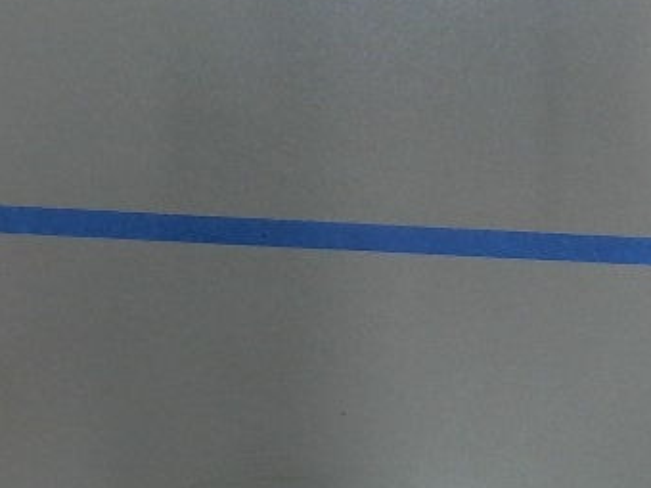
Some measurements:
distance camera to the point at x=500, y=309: 314 mm
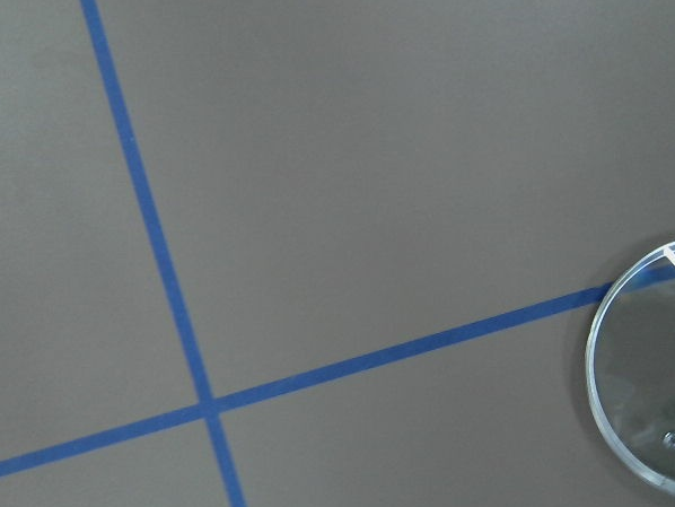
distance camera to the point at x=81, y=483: 356 mm
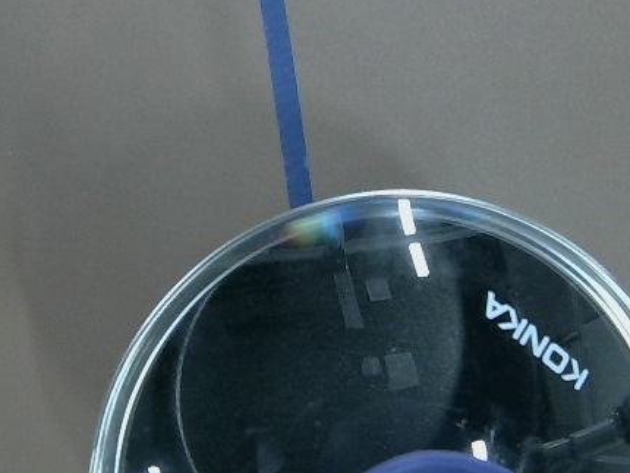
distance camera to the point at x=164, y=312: 209 mm
